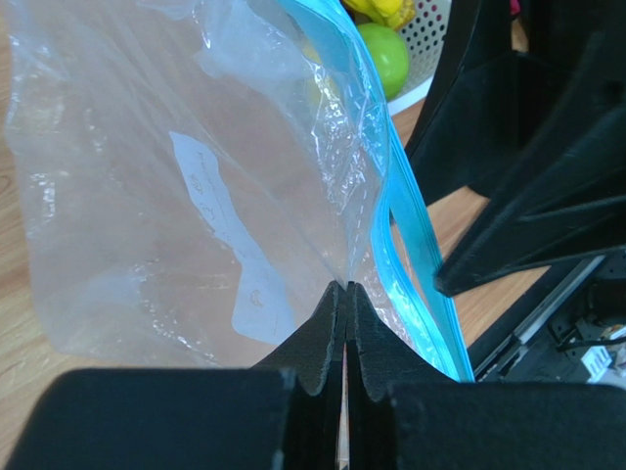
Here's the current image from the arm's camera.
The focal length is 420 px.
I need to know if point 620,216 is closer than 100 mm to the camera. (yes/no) No
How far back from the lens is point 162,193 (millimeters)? Approx. 386 mm
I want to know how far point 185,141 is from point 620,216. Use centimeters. Approx. 32.5 cm
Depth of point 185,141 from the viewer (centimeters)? Approx. 37.2 cm
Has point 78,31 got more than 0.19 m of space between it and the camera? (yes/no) Yes
